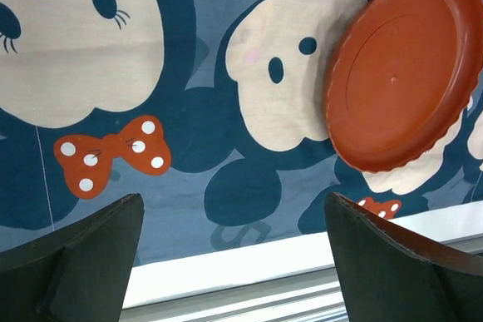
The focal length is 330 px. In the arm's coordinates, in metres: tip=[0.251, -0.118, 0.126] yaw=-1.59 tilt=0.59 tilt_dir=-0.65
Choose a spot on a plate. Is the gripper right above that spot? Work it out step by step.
Plate: at (406, 66)
Spot straight below the gripper: (180, 131)
Offset right in the image: about 0.209 m
Offset up in the image: about 0.037 m
Image right, in the arm's axes = (cos(yaw), sin(yaw)) = (cos(-1.59), sin(-1.59)) = (-0.019, -1.000)
Image up, in the arm's axes = (-sin(yaw), cos(yaw)) = (1.000, -0.019)
Move = offset right * image right + offset up * image up = 0.209 * (-0.019, -1.000) + 0.037 * (1.000, -0.019) = (0.033, -0.210) m
Goal = tip + move = (0.251, -0.118) + (0.033, -0.210) = (0.284, -0.328) m
Distance to move = sqrt(0.033^2 + (-0.210)^2) = 0.213 m
Lined up (within 0.02 m)? 0.213 >= 0.02, so no
